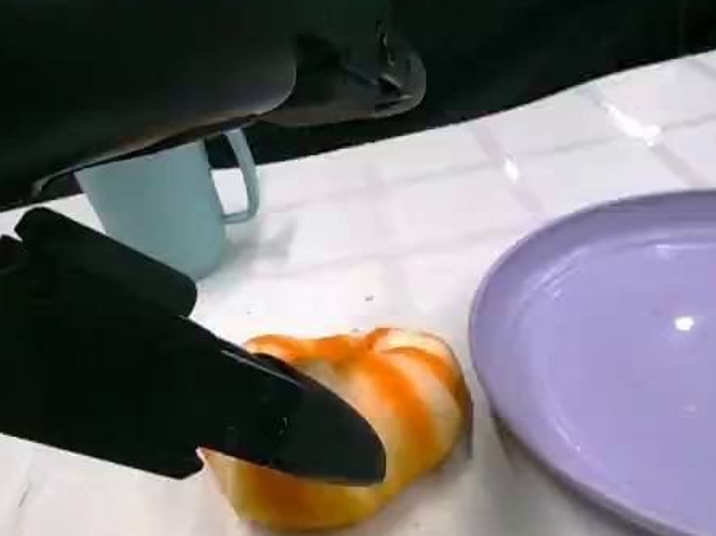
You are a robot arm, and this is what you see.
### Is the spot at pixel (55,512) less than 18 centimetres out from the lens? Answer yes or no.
no

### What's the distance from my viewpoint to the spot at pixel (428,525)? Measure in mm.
approximately 224 millimetres

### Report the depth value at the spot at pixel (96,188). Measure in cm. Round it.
approximately 34 centimetres

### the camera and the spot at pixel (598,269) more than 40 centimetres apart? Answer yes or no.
no

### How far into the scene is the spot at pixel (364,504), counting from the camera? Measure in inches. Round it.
approximately 9 inches

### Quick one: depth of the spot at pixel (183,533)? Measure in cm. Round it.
approximately 24 centimetres

